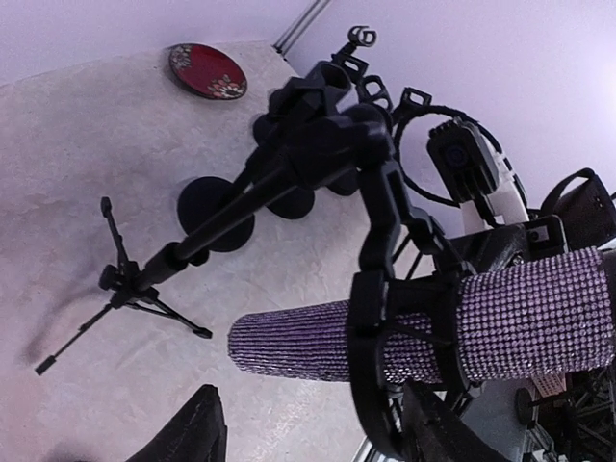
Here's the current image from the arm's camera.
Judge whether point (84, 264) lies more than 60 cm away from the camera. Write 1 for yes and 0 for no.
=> 0
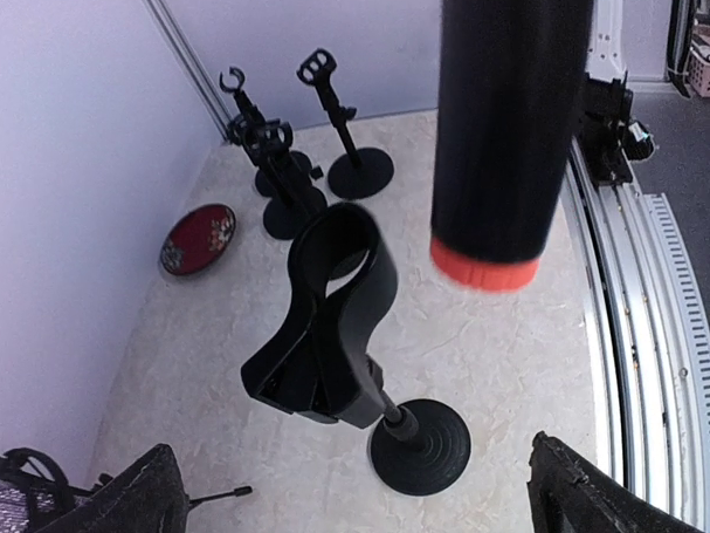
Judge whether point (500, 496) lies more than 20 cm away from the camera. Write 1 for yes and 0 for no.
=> 1
